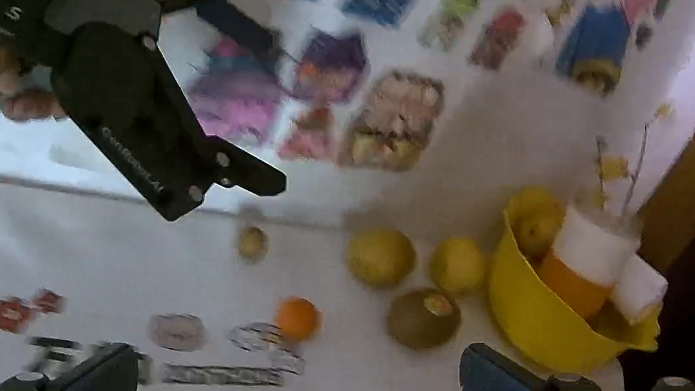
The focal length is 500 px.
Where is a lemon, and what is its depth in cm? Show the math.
Pixel: (457, 266)
Opposite edges: (438, 246), (480, 287)
Size in pixels = √((480 − 438)² + (287 − 246)²) = 59 px
True size ≈ 5.9 cm
Distance = focal length × true size / size in pixels = 500 × 5.9 / 59 = 50.0 cm
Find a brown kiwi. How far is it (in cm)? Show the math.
Pixel: (424, 320)
Opposite edges: (387, 319), (461, 319)
Size in pixels = 461 − 387 = 74 px
True size ≈ 6.4 cm
Distance = focal length × true size / size in pixels = 500 × 6.4 / 74 = 43.2 cm
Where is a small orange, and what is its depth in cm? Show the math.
Pixel: (298, 320)
Opposite edges: (285, 300), (310, 338)
Size in pixels = √((310 − 285)² + (338 − 300)²) = 45 px
True size ≈ 3.5 cm
Distance = focal length × true size / size in pixels = 500 × 3.5 / 45 = 38.9 cm
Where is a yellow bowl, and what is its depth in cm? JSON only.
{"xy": [535, 320], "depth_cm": 41.4}
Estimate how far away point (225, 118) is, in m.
0.391
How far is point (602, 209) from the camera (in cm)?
41.1
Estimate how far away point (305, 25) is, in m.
0.348
